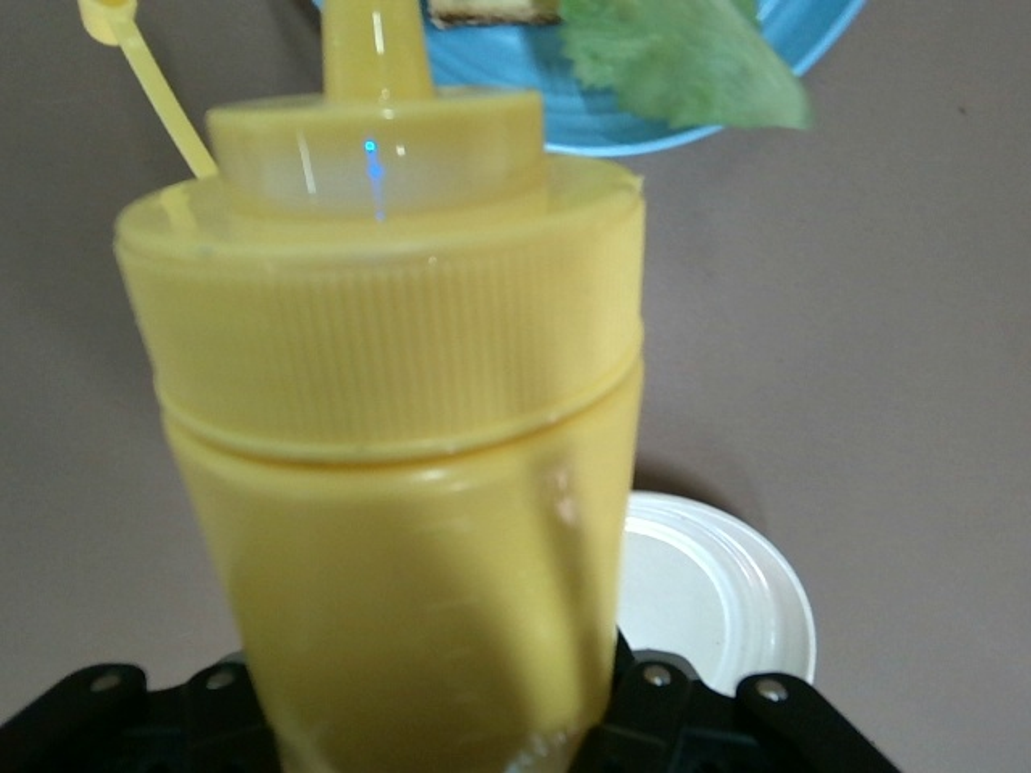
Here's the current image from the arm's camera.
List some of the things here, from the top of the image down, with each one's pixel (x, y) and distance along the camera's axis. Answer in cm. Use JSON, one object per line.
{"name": "green lettuce leaf", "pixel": [680, 63], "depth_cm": 18.4}
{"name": "blue plate", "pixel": [580, 121], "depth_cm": 19.8}
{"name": "white plastic lid", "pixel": [699, 585], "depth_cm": 27.4}

